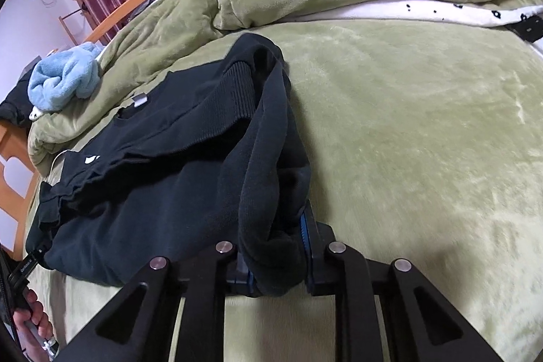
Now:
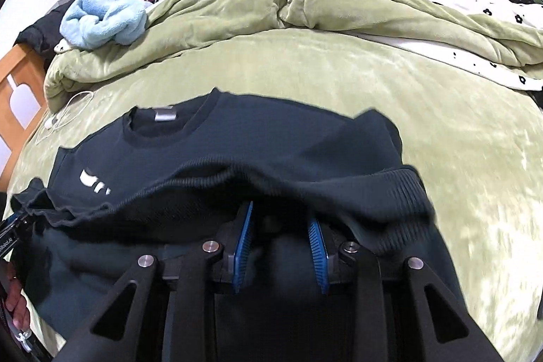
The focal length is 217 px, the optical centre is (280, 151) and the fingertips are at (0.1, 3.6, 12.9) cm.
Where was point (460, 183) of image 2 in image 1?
[429, 173]
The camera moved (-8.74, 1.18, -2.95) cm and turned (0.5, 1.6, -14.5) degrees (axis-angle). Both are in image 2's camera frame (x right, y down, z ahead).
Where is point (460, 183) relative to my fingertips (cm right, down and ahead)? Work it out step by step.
Same point in image 1: (429, 173)
Lens distortion: too large to triangulate
Depth by eye ≈ 16.8 cm
Right of the camera ≈ 18.9 cm
Down from the camera ≈ 3.4 cm
From the fingertips = (right, down, depth) - fingertips = (18.9, 3.4, 16.8) - (0.1, 3.6, 12.9) = (18.8, -0.2, 3.9) cm
Between the fingers? no
